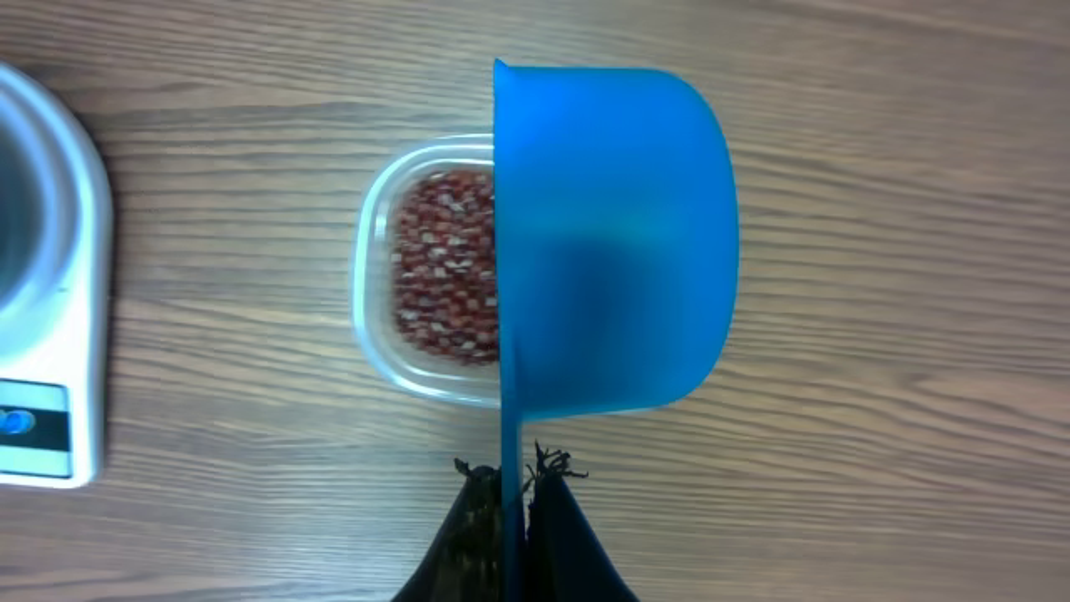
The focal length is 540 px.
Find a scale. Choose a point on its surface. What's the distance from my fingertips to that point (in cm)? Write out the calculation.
Where the fingertips would meet: pixel (529, 498), depth ≈ 9.5 cm
Scale: pixel (54, 178), depth ≈ 25.8 cm
Forward = object depth - fingertip depth = 25.8 - 9.5 = 16.3 cm
Right of the fingertips ≈ -22.8 cm
Down from the fingertips ≈ -9.3 cm
Total distance = √(forward² + right² + down²) = √(16.3² + (-22.8)² + (-9.3)²) = 29.5 cm
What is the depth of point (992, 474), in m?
0.34
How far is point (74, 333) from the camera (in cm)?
27.9
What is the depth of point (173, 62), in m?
0.29
